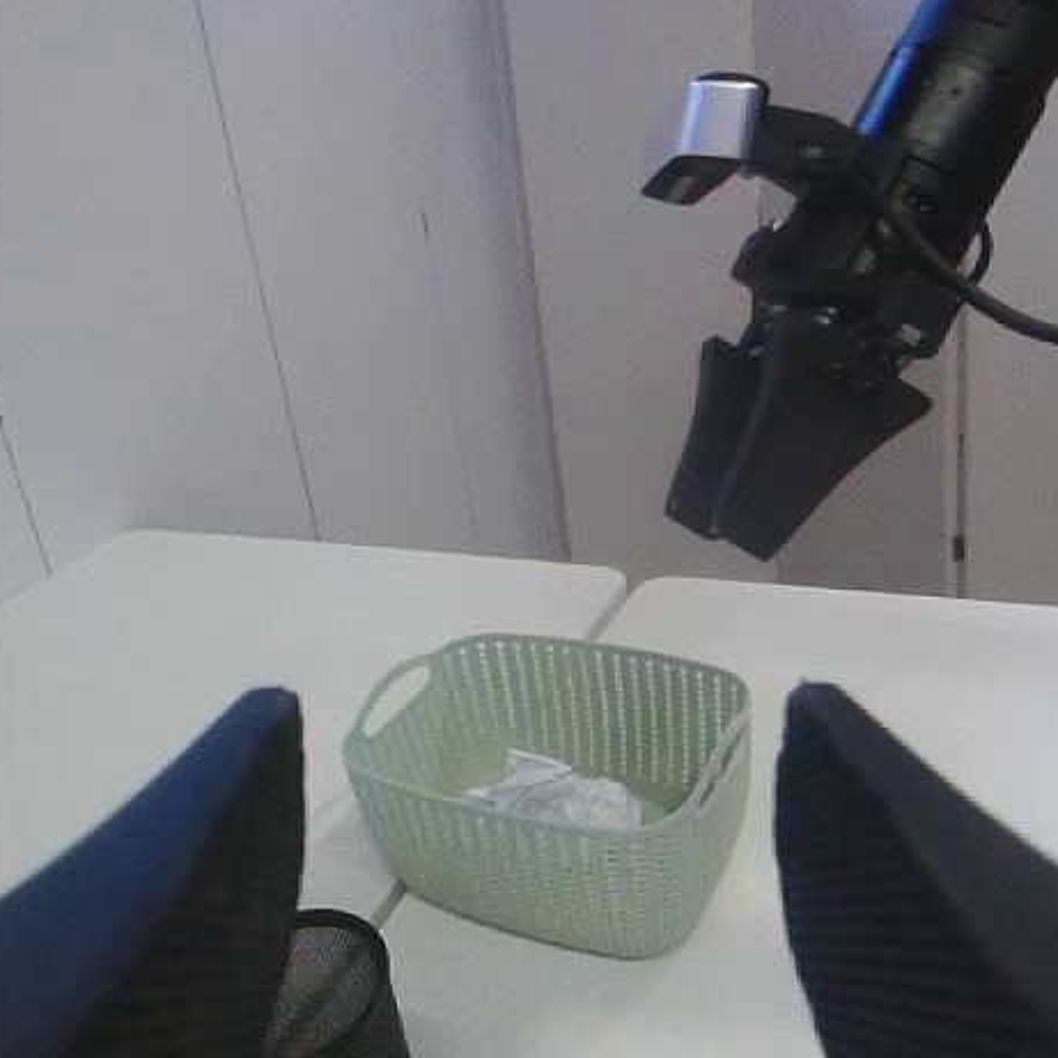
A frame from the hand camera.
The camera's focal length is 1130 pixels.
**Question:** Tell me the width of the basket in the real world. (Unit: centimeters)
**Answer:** Looks like 21.7 centimeters.

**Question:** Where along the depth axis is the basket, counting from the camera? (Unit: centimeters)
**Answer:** It's 66.9 centimeters away.

